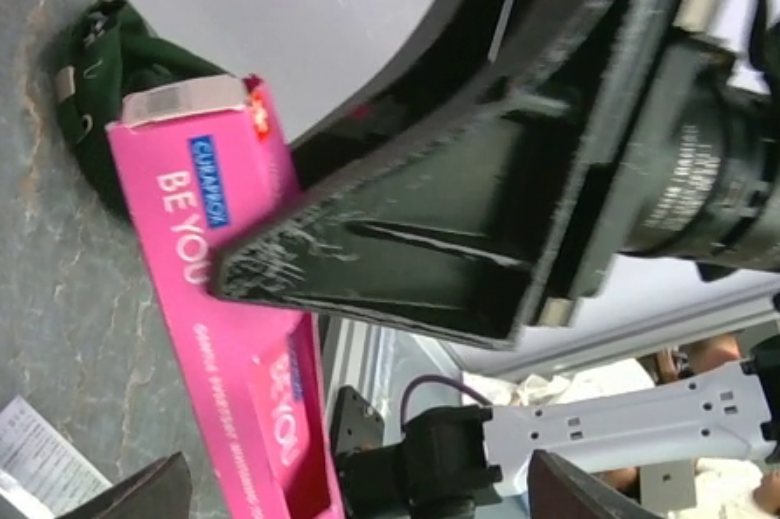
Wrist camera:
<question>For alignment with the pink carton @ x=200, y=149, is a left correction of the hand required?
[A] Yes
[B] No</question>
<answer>[A] Yes</answer>
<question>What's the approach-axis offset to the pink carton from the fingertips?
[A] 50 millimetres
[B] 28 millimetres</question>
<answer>[A] 50 millimetres</answer>
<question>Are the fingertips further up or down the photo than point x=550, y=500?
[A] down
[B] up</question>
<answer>[B] up</answer>
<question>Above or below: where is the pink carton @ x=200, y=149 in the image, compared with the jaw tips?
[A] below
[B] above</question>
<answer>[B] above</answer>
